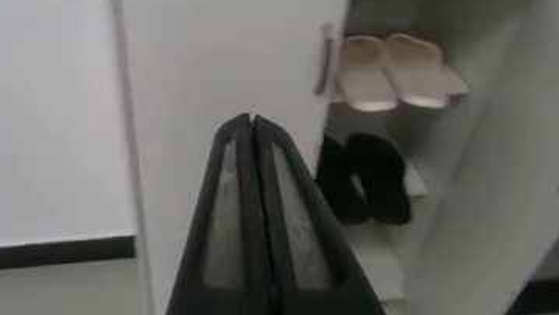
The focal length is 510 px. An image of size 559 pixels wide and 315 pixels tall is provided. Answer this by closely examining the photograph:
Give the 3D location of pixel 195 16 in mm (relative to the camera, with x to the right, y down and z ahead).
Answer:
(-87, -143, 509)

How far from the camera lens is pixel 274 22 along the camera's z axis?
0.541m

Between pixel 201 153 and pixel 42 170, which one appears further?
pixel 42 170

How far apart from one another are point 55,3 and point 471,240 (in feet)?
2.433

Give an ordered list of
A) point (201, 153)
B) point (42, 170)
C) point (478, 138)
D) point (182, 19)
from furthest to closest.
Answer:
point (42, 170)
point (478, 138)
point (201, 153)
point (182, 19)

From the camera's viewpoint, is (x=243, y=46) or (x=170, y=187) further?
(x=170, y=187)

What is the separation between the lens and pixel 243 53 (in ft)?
1.822

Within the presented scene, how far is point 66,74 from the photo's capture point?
32.11 inches

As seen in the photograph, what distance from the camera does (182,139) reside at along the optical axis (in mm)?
606

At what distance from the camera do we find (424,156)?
911mm

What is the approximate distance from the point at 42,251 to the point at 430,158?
2.653 feet

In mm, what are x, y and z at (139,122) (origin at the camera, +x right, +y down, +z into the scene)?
(-162, -40, 570)

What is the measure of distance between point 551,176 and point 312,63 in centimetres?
33.8

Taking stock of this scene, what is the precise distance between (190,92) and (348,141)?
0.492m

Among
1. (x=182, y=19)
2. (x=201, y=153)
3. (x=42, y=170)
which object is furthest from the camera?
(x=42, y=170)

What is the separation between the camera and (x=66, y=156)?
36.39 inches

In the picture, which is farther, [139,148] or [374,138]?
[374,138]

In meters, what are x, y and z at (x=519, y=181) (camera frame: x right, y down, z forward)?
(0.314, 0.032, 0.726)

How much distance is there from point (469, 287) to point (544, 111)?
331 millimetres

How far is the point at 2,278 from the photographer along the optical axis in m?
1.045

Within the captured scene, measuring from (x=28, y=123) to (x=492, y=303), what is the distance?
0.819 metres

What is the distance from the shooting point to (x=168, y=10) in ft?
1.629

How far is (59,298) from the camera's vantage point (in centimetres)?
103.5
